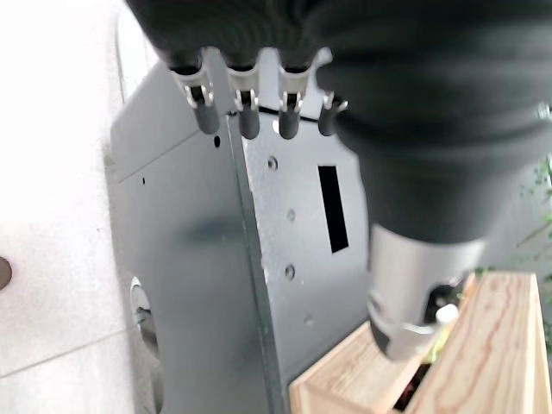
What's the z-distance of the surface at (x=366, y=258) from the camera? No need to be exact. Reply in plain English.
The surface at (x=366, y=258) is at a depth of 12 inches.
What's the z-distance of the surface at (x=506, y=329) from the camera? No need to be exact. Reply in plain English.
The surface at (x=506, y=329) is at a depth of 9 inches.
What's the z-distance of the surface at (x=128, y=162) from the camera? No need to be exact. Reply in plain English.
The surface at (x=128, y=162) is at a depth of 15 inches.
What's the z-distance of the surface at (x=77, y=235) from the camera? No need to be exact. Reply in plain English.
The surface at (x=77, y=235) is at a depth of 18 inches.
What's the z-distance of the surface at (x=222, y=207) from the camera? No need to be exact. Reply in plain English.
The surface at (x=222, y=207) is at a depth of 9 inches.
